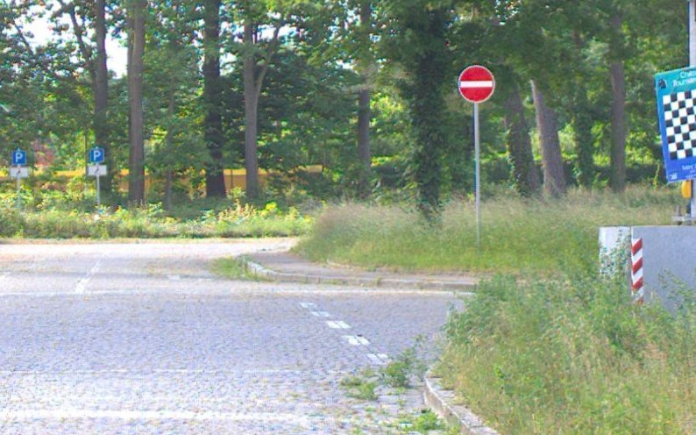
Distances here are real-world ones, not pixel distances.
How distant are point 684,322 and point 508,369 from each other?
1.32 m

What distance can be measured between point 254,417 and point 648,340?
264 centimetres

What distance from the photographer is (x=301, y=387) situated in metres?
22.5

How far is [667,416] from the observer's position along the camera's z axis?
1468 cm

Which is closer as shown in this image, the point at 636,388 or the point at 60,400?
the point at 636,388

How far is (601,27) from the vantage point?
52571 millimetres

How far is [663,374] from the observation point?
15618mm

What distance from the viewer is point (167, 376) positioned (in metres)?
23.6

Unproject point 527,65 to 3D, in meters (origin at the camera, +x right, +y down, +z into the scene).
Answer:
(3.23, -2.73, 54.60)

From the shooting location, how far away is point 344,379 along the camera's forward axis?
2330 cm

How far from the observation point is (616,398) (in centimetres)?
1761

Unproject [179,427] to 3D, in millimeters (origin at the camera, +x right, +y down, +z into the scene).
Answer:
(-1064, 1315, 18913)

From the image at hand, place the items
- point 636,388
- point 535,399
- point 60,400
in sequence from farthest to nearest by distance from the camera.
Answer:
1. point 60,400
2. point 535,399
3. point 636,388

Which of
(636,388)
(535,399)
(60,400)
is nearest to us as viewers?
(636,388)

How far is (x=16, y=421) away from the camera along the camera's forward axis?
19121mm

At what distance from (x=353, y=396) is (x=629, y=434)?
294 inches

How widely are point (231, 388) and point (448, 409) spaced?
1.95 meters

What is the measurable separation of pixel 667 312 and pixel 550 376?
1228mm

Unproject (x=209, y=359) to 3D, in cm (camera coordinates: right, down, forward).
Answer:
(-119, 121, 2586)

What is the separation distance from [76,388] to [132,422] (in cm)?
284

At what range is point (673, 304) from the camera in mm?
22383
